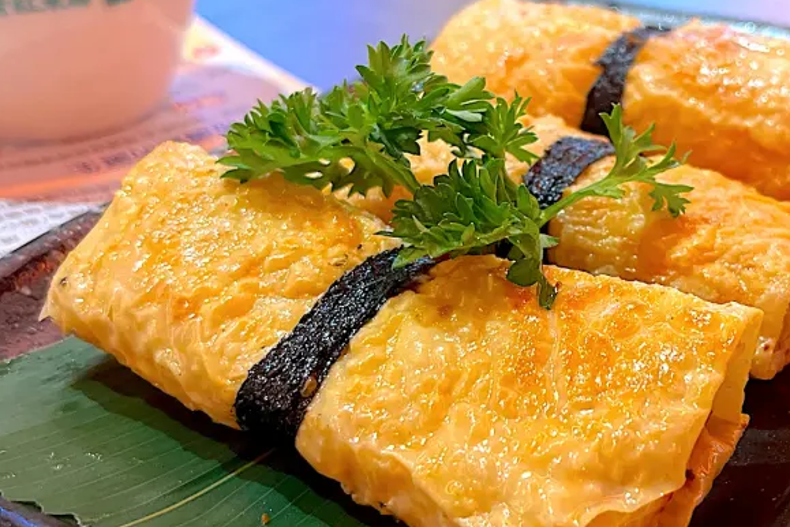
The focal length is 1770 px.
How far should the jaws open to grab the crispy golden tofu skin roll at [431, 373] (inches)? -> ~1.6 inches
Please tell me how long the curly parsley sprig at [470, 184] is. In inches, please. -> ~3.0 inches
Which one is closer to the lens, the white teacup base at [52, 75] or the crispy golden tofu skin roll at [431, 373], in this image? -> The crispy golden tofu skin roll
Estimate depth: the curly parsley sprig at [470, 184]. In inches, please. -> ~11.2 inches
